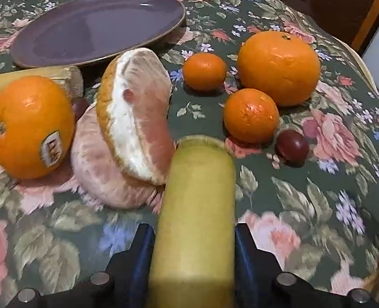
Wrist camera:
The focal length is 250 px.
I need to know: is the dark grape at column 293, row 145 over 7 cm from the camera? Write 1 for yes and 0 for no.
1
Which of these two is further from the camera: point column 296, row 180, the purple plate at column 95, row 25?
the purple plate at column 95, row 25
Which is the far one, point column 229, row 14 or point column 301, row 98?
point column 229, row 14
